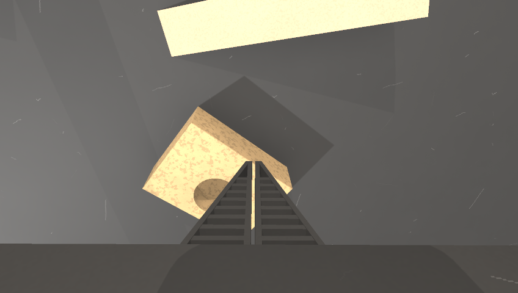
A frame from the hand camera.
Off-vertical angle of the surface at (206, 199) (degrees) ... 0
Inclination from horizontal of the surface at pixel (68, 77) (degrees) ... 0
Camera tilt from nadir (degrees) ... 28
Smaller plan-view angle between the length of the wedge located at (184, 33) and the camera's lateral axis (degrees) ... 10
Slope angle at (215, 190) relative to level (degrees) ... 0
